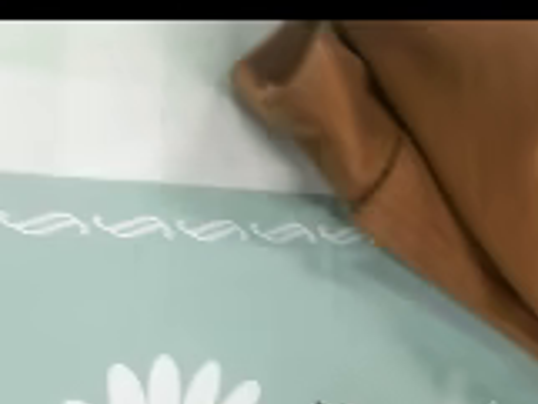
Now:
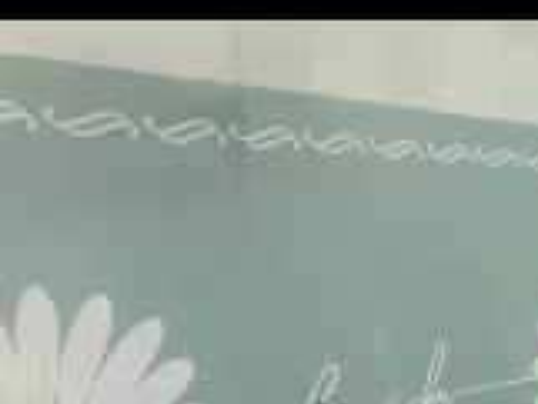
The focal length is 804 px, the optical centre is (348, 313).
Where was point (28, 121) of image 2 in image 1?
[165, 231]
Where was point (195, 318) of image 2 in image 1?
[285, 381]
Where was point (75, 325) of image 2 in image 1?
[193, 386]
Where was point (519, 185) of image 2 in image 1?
out of view
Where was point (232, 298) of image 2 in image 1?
[315, 365]
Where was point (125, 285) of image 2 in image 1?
[232, 354]
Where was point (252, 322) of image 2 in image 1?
[331, 384]
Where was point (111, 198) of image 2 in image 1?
[223, 287]
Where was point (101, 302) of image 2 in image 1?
[214, 367]
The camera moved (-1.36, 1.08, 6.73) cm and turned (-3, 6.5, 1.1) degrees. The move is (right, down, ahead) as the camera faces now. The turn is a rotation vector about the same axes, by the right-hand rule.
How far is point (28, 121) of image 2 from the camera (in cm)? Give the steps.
Match in image 1: (165, 231)
Lens distortion: small
Without the rotation = (165, 231) rotated by (3, -6.5, -1.1) degrees = (62, 189)
Parallax in y = 189 - 121 = 68 px
Pixels from centre = 189 - 313 = -124 px
Depth = (focal length * move down - pixels from centre * move ahead) / parallax = (804 * 1.08 - (-124) * 6.73) / 68 = (868.32 - (-834.52)) / 68 = 1702.84 / 68 = 25.0 cm
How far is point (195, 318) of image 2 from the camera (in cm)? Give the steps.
Match in image 1: (285, 381)
Lens distortion: small
Without the rotation = (285, 381) rotated by (3, -6.5, -1.1) degrees = (193, 342)
Parallax in y = 342 - 318 = 24 px
Pixels from centre = 342 - 313 = 29 px
Depth = (focal length * move down - pixels from centre * move ahead) / parallax = (804 * 1.08 - 29 * 6.73) / 24 = (868.32 - 195.17) / 24 = 673.15 / 24 = 28.0 cm
